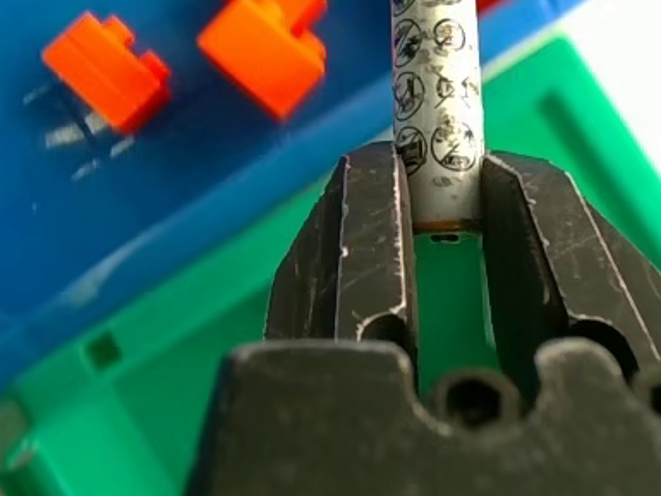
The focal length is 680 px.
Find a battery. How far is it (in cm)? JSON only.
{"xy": [435, 76], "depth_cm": 11.0}
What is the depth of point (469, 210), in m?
0.104
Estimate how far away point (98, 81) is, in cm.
18.8
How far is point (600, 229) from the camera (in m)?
0.078
